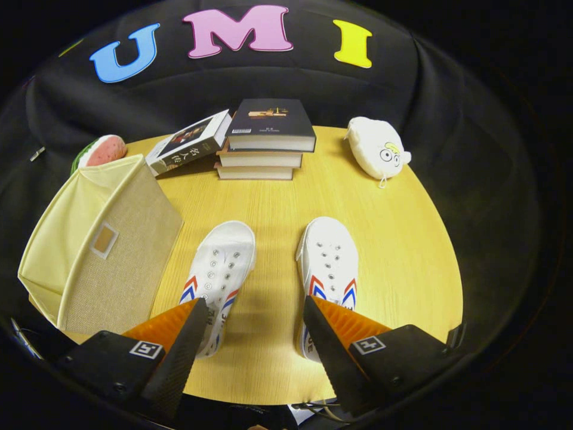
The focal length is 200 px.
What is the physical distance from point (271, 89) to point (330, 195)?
0.536 m

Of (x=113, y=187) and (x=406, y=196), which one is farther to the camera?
(x=406, y=196)

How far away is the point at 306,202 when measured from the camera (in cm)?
38.6

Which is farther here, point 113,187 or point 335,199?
point 335,199

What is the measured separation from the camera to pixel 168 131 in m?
0.628

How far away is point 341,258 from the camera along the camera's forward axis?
0.865 feet

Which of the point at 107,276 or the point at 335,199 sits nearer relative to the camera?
the point at 107,276

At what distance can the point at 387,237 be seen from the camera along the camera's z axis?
13.52 inches

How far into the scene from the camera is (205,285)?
22.6 centimetres

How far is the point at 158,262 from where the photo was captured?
0.851 feet

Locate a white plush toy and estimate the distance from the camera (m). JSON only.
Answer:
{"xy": [376, 148], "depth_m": 0.399}

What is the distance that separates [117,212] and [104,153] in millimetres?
470

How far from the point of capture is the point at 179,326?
0.283 feet

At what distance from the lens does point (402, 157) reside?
0.414 metres

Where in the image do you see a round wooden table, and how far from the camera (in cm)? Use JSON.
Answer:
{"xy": [406, 239], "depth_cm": 34.3}

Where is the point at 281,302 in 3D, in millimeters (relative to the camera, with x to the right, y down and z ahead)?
(-4, 147, 262)

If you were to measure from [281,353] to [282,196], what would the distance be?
0.323 meters

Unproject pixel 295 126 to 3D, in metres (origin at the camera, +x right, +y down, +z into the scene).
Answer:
(0.024, -0.206, 0.362)

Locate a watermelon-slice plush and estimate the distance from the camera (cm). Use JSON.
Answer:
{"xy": [102, 150], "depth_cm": 36.4}

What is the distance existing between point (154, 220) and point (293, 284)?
0.241 meters
